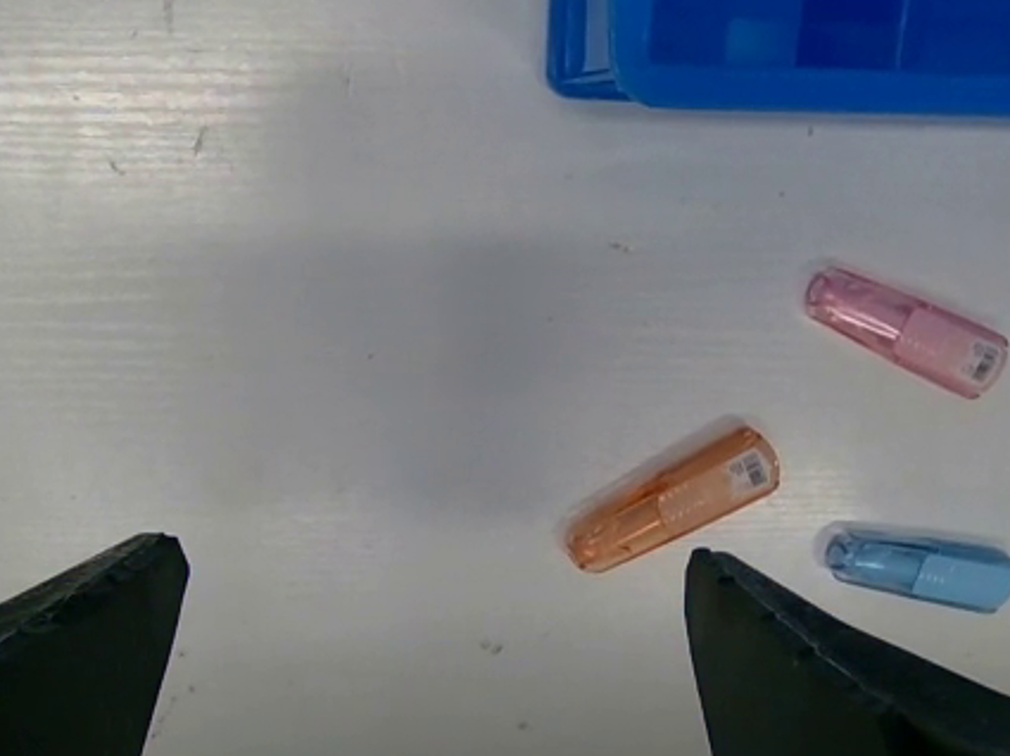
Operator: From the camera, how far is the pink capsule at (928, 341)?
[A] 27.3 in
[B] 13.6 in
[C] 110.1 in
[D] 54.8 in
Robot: [B]
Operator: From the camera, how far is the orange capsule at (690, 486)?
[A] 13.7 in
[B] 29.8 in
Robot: [A]
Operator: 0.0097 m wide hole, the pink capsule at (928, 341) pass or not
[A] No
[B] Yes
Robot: [A]
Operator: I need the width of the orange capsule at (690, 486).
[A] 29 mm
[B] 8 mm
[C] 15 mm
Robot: [A]
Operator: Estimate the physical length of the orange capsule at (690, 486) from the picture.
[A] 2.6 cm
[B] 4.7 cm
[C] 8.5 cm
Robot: [C]
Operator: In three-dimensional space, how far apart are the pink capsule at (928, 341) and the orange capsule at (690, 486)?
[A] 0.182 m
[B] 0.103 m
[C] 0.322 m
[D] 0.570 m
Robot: [B]
